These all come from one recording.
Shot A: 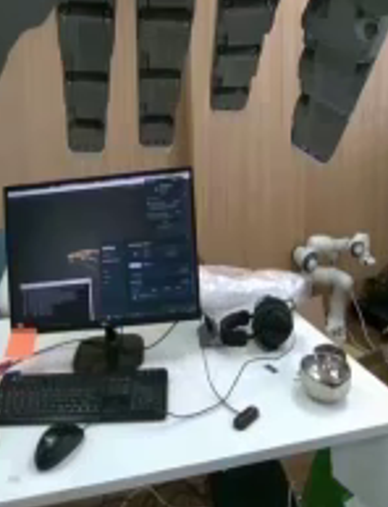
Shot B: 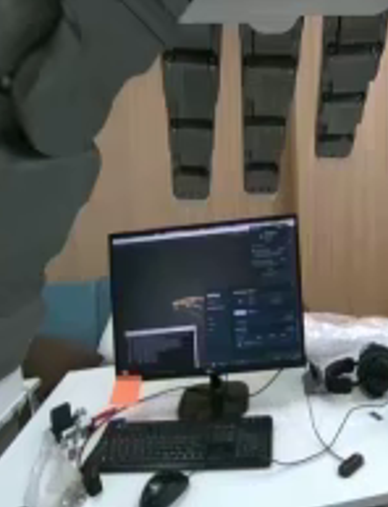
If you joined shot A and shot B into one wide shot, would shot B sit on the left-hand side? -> yes
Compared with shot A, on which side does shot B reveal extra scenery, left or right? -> left
